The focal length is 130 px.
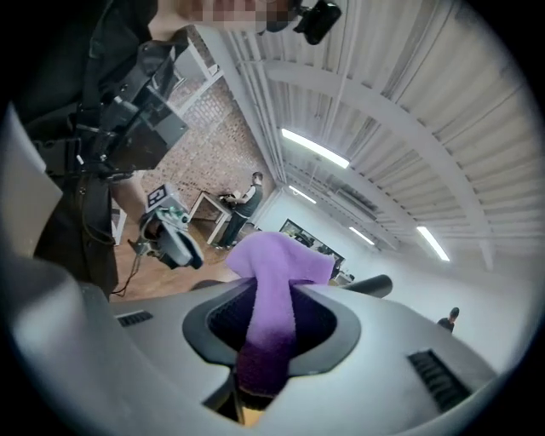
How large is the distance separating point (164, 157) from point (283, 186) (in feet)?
12.41

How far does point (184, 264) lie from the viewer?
0.592 ft

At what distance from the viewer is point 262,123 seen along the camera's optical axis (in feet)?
7.23

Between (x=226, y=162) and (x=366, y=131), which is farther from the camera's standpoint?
(x=226, y=162)

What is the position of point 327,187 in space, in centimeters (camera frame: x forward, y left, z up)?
(362.1, -160.6, 76.4)

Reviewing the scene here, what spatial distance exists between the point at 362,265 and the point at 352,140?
4.32 m

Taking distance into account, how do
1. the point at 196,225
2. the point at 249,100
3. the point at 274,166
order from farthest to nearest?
the point at 274,166 → the point at 196,225 → the point at 249,100

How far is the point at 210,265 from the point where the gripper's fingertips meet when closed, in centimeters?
216.7

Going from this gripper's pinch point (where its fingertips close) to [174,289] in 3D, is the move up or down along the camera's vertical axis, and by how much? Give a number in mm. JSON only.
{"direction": "down", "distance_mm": 756}

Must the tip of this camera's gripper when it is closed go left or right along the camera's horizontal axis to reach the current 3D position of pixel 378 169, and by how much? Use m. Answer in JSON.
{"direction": "right", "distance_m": 1.791}

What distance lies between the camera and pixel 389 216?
2.18 m

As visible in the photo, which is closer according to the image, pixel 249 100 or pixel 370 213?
pixel 249 100

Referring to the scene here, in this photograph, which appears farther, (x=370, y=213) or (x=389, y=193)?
(x=370, y=213)

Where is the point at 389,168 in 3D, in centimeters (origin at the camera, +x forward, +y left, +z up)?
(156.1, -184.3, 71.8)

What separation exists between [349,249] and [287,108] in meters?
4.62

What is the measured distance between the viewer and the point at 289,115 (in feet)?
6.92

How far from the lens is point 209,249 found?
2230 mm

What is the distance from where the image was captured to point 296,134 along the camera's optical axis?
2331 millimetres

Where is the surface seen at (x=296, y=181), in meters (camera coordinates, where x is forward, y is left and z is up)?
(4.380, -0.814, 1.106)

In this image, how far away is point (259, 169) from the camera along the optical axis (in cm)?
358.8

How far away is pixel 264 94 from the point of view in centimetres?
152.1

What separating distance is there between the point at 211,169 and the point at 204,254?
153.7 centimetres

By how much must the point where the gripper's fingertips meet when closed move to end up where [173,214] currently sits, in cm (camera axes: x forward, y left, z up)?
(12.0, 20.1, 5.1)

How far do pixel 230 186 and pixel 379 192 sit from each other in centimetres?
330.1

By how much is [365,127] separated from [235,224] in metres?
2.73

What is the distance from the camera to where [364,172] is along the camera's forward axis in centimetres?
208.8

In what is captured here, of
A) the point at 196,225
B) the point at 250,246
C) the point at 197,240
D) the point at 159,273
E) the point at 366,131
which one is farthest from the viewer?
the point at 196,225
